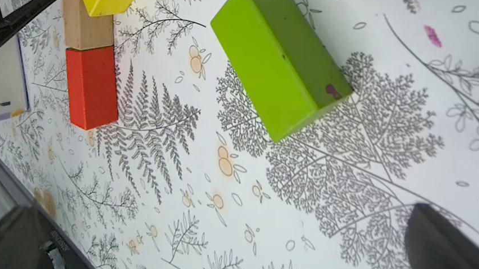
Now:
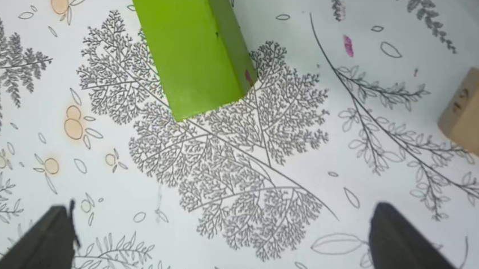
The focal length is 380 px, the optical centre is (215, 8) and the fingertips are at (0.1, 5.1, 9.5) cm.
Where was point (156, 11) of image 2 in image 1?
[239, 51]
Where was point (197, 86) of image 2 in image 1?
[280, 106]
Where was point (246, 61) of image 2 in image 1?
[335, 76]
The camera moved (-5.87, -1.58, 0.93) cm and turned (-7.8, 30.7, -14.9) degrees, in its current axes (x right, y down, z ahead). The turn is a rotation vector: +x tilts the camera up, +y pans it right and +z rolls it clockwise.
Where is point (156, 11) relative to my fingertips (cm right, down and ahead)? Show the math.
Match in image 1: (239, 51)
Lens distortion: small
Without the rotation = (239, 51) rotated by (7.8, -30.7, 14.9) degrees = (17, -23)
Parallax in x = 17 − 156 = -139 px
Pixels from centre = 17 − 215 = -198 px
Depth = (focal length × move right − pixels from centre × move ahead) ÷ parallax = (380 × (-5.87) − (-198) × 0.93) ÷ (-139) = (-2230.6 − (-184.14)) ÷ (-139) = -2046.46 ÷ (-139) = 14.7 cm
Right of the camera = (x − centre x) × depth ÷ focal length = (156 − 215) × 14.7 ÷ 380 = -2.3 cm
Down from the camera = (y − centre y) × depth ÷ focal length = (11 − 8) × 14.7 ÷ 380 = 0.1 cm
Offset = (right, down, depth) − fingertips = (-2.3, 0.1, 14.7) − (0.1, 5.1, 9.5) = (-2.4, -5.0, 5.2) cm
Between the fingers? no
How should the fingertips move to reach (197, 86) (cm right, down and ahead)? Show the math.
Match in image 1: (280, 106)
Lens distortion: small
Without the rotation = (280, 106) rotated by (7.8, -30.7, 14.9) degrees = (50, 43)
Parallax in x = 50 − 197 = -147 px
Pixels from centre = 50 − 215 = -165 px
Depth = (focal length × move right − pixels from centre × move ahead) ÷ parallax = (380 × (-5.87) − (-165) × 0.93) ÷ (-147) = (-2230.6 − (-153.45)) ÷ (-147) = -2077.15 ÷ (-147) = 14.1 cm
Right of the camera ≈ -0.7 cm
Down from the camera ≈ 2.7 cm
Offset = (right, down, depth) − fingertips = (-0.7, 2.7, 14.1) − (0.1, 5.1, 9.5) = (-0.8, -2.4, 4.6) cm
Between the fingers? no
